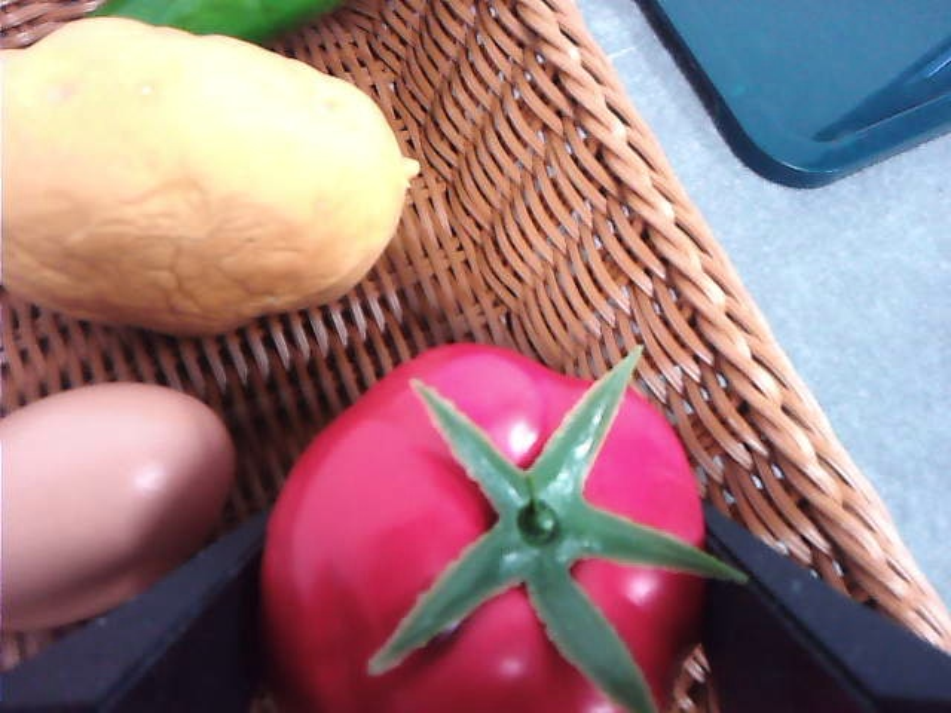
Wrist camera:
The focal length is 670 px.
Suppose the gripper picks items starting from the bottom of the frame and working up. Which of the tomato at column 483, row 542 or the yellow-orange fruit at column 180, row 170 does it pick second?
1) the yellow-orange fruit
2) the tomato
1)
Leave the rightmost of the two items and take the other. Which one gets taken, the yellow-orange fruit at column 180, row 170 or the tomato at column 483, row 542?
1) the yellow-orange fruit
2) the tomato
1)
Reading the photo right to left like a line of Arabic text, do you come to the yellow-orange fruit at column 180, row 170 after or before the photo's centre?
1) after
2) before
1)
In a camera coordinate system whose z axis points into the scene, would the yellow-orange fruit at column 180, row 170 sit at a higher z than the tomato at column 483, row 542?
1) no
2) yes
2)
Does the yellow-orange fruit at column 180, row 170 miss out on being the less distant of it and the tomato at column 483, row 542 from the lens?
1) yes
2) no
1)
